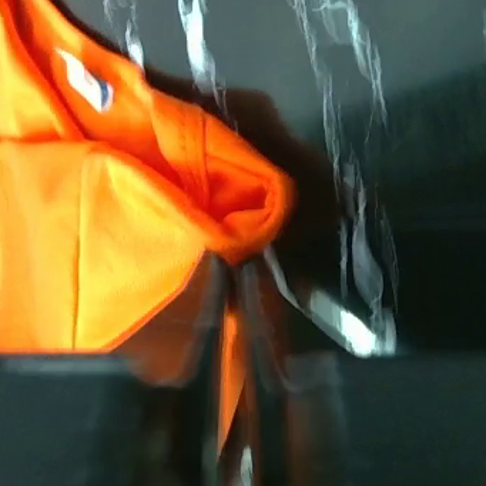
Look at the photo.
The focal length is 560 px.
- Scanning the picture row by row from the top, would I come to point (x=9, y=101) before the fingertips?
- Yes.
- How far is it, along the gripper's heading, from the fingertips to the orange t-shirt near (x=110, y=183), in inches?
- 1.6 in.
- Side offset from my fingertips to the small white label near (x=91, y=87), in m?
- 0.052 m left.
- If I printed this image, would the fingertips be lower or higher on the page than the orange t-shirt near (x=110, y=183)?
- Lower.
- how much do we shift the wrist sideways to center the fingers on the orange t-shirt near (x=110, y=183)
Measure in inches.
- 1.6 in left.
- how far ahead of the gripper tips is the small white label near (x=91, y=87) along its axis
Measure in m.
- 0.079 m.
